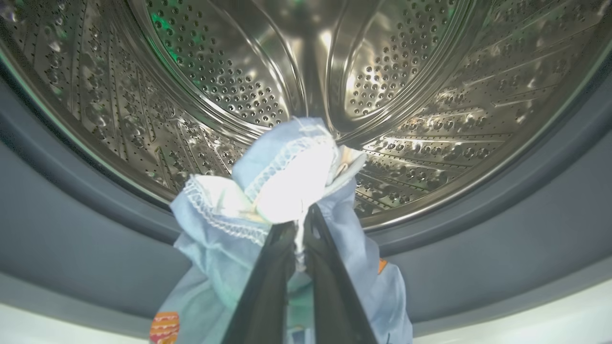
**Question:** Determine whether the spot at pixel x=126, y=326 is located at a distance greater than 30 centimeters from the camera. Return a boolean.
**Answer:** False

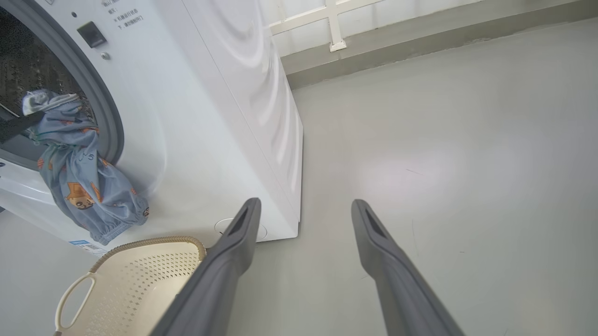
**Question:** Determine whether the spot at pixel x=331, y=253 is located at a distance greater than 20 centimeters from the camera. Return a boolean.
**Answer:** True

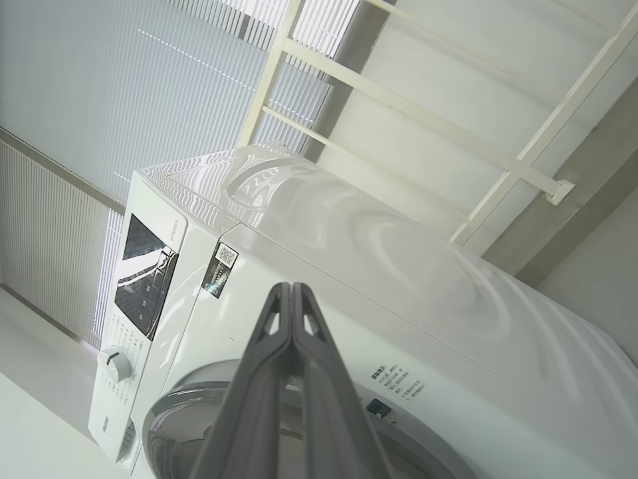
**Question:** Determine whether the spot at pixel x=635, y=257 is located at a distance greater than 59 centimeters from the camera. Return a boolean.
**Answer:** True

